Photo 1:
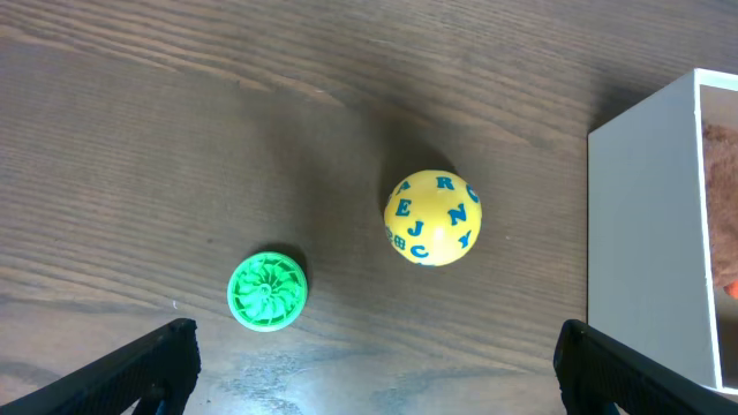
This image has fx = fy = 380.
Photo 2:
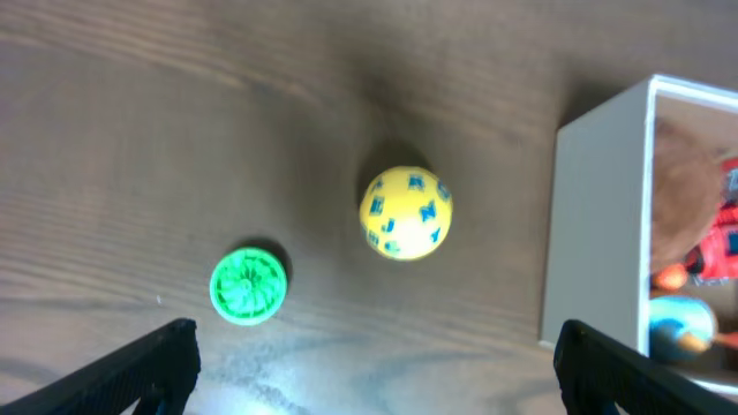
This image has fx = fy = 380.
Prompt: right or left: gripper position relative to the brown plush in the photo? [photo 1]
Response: left

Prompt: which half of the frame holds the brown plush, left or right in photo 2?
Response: right

